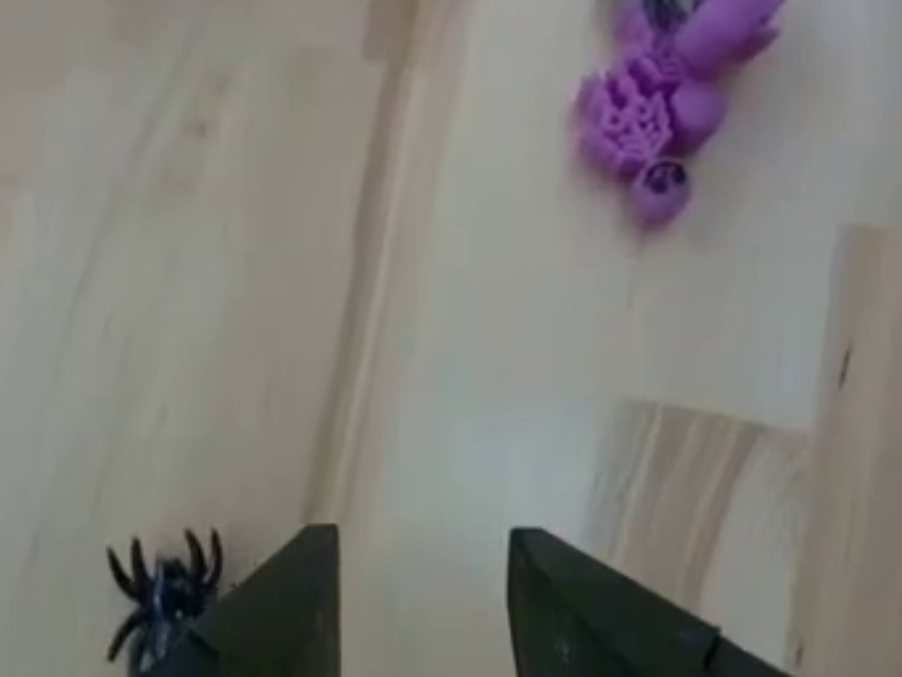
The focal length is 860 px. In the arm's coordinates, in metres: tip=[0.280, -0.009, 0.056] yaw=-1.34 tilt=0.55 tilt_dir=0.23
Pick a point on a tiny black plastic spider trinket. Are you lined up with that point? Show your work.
Tiny black plastic spider trinket: pixel (173, 593)
Spot straight below the gripper: (401, 574)
Gap right in the image ≈ -0.047 m
Gap up in the image ≈ -0.003 m
Image right, in the arm's axes = (cos(yaw), sin(yaw)) = (cos(-1.34), sin(-1.34)) = (0.229, -0.973)
Image up, in the arm's axes = (-sin(yaw), cos(yaw)) = (0.973, 0.229)
Move = gap right × image right + gap up × image up = -0.047 × (0.229, -0.973) + (-0.003) × (0.973, 0.229) = (-0.014, 0.045) m
Goal = tip + move = (0.280, -0.009) + (-0.014, 0.045) = (0.266, 0.036) m
Length of the move = √((-0.014)² + 0.045²) = 0.047 m
Lined up (within 0.02 m)? 0.047 ≥ 0.02, so no
